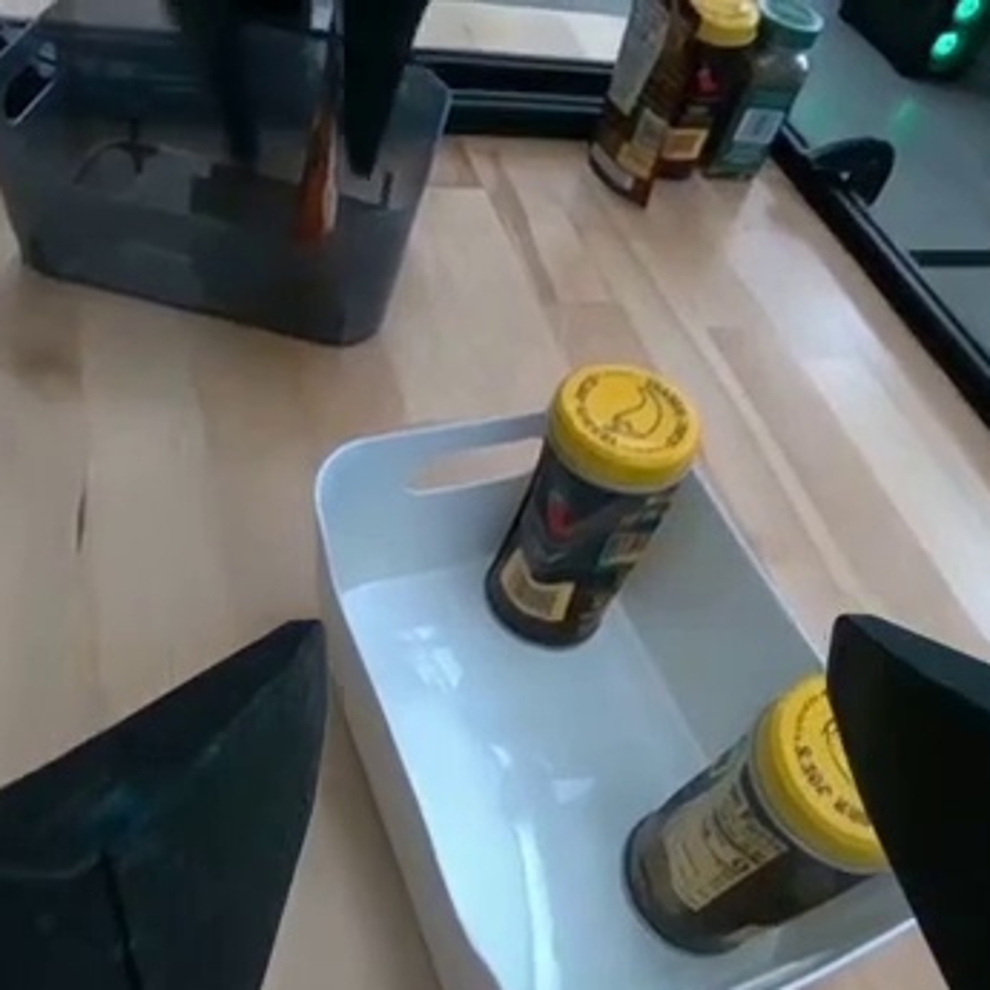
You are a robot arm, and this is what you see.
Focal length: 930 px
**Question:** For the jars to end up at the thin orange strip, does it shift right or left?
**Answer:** left

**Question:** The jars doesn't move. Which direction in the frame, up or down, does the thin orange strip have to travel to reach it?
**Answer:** down

